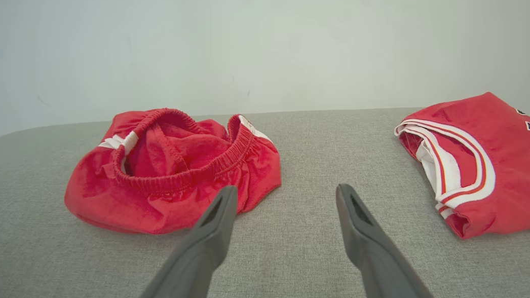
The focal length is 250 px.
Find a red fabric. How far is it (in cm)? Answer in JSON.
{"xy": [190, 158], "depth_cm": 22.3}
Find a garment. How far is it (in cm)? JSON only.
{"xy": [516, 182], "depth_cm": 22.6}
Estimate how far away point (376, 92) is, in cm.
61.8
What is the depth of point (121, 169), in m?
0.211
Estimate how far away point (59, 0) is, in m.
0.517
